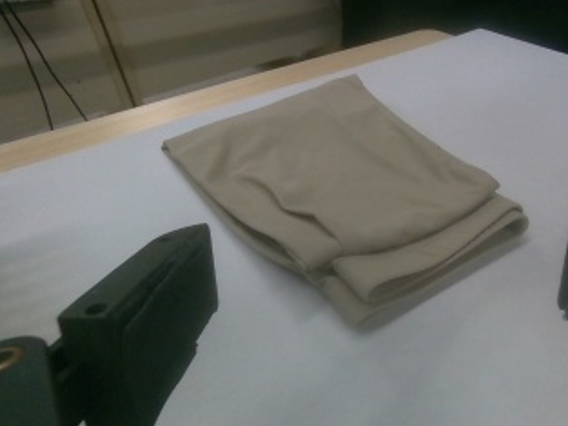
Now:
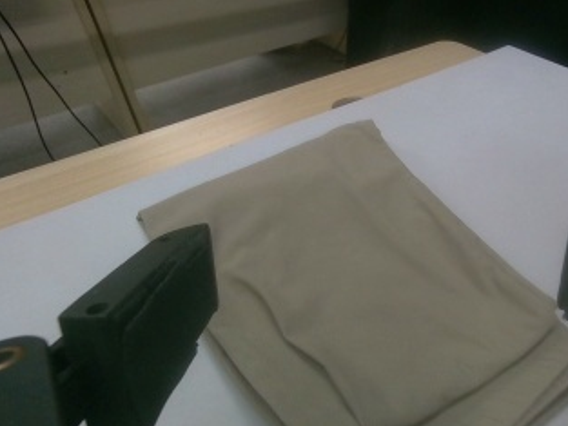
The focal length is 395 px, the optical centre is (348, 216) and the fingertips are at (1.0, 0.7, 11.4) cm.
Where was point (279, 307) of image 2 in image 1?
[279, 192]
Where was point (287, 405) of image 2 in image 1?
[284, 236]
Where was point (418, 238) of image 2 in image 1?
[390, 148]
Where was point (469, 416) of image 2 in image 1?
[427, 247]
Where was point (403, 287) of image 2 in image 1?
[377, 178]
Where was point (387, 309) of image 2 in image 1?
[364, 190]
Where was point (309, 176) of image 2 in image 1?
[304, 112]
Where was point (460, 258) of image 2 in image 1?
[423, 158]
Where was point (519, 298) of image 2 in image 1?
[468, 177]
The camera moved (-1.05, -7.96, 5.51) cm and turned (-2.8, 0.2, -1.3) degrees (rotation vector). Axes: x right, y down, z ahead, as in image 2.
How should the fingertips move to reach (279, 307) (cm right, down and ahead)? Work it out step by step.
Match in image 1: (279, 192)
Lens distortion: small
Corrected for the turn = (279, 192) rotated by (2.8, -0.2, 1.3) degrees = (278, 171)
Parallax in y = 171 - 307 = -136 px
Pixels from centre = 171 - 216 = -45 px
Depth = (focal length · move down - pixels from centre · move ahead) / parallax = (395 · (-7.96) - (-45) · 5.51) / (-136) = (-3144.2 - (-247.95)) / (-136) = -2896.25 / (-136) = 21.3 cm
Right of the camera = (x - centre x) · depth / focal length = (279 - 348) · 21.3 / 395 = -3.7 cm
Down from the camera = (y - centre y) · depth / focal length = (307 - 216) · 21.3 / 395 = 4.9 cm
From the fingertips = (right, down, depth) - fingertips = (-3.7, 4.9, 21.3) - (1.0, 0.7, 11.4) = (-4.7, 4.2, 9.9) cm
Would closing now pinch that exact spot? no
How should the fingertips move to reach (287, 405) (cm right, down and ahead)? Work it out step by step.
Match in image 1: (284, 236)
Lens distortion: small
Corrected for the turn = (284, 236) rotated by (2.8, -0.2, 1.3) degrees = (282, 215)
Parallax in y = 215 - 405 = -190 px
Pixels from centre = 215 - 216 = -1 px
Depth = (focal length · move down - pixels from centre · move ahead) / parallax = (395 · (-7.96) - (-1) · 5.51) / (-190) = (-3144.2 - (-5.51)) / (-190) = -3138.69 / (-190) = 16.5 cm
Right of the camera = (x - centre x) · depth / focal length = (287 - 348) · 16.5 / 395 = -2.5 cm
Down from the camera = (y - centre y) · depth / focal length = (405 - 216) · 16.5 / 395 = 7.9 cm
From the fingertips = (right, down, depth) - fingertips = (-2.5, 7.9, 16.5) - (1.0, 0.7, 11.4) = (-3.5, 7.2, 5.1) cm
Would closing now pinch that exact spot? no
